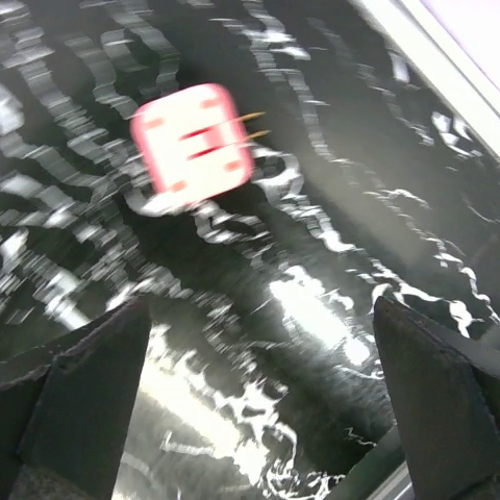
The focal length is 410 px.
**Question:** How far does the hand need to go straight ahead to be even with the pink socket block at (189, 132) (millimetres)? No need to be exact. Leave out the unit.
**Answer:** 136

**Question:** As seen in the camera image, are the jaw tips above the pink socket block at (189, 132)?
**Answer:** no

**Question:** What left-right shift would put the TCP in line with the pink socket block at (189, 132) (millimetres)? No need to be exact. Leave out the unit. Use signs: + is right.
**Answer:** -44

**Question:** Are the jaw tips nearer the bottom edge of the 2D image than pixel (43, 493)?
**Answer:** no

